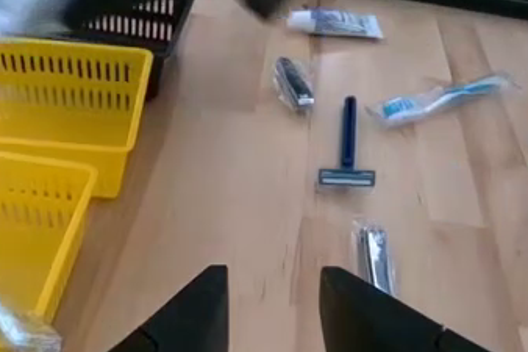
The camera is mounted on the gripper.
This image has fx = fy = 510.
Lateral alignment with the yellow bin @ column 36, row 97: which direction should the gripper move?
left
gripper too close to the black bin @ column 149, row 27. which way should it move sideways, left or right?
right
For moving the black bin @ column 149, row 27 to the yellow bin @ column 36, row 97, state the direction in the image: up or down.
down
